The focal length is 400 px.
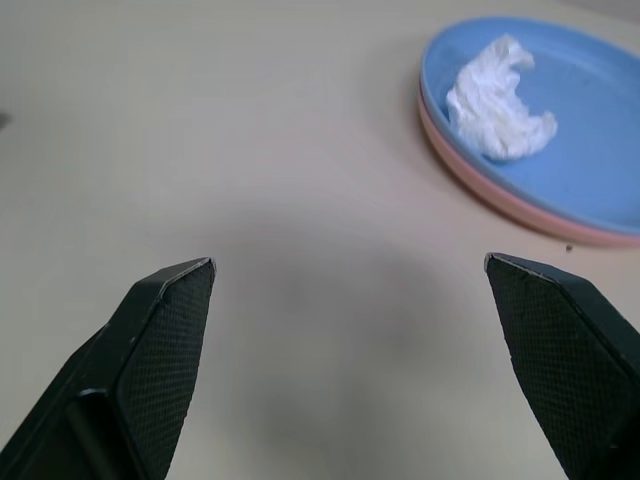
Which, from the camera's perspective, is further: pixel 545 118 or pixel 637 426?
pixel 545 118

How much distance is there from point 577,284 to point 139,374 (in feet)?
0.256

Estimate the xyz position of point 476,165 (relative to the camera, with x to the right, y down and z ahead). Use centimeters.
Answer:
(8.4, -3.8, 20.4)

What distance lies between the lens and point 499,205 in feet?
0.695

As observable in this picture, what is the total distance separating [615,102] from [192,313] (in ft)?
1.084

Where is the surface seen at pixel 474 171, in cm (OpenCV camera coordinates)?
(8.5, -3.6, 20.8)

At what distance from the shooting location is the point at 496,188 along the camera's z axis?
205 millimetres

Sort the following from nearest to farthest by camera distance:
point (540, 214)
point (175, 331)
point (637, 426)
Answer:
1. point (637, 426)
2. point (175, 331)
3. point (540, 214)

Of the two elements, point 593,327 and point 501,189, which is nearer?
point 593,327

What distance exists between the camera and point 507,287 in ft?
0.300

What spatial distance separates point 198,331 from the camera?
0.294 feet

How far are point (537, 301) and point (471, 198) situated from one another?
0.511 ft

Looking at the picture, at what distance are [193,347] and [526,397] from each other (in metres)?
0.072

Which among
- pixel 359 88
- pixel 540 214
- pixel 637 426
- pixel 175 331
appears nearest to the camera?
pixel 637 426

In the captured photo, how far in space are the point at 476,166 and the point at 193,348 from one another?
17.4cm

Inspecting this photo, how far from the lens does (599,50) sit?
0.938 feet

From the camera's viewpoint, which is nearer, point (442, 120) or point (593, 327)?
point (593, 327)

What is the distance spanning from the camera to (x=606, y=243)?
0.196 meters

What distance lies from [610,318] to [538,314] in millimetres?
14

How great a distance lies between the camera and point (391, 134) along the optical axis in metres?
0.248

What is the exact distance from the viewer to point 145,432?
0.206 feet

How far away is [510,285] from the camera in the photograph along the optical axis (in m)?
0.090

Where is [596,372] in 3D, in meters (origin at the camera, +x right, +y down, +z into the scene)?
(0.045, 0.021, 0.062)
